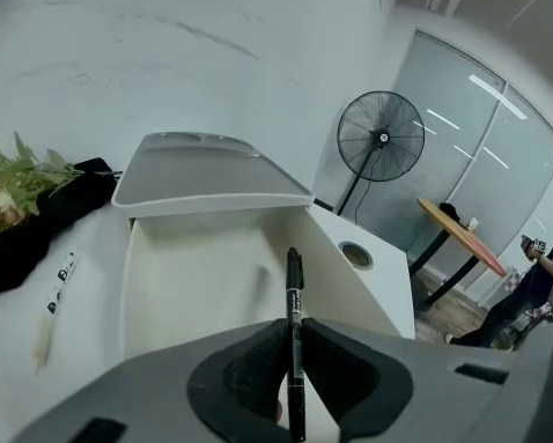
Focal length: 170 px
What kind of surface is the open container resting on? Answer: It is resting on a smooth white tabletop.
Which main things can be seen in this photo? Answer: A black marker, a white box with a lid, a standing fan, a wooden-topped table, some greenery and a person.
Estimate the true distance between the pen @ (294, 317) and the point at (434, 297). Answer: 189.9 centimeters
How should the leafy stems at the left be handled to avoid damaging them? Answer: Gently, by the stems
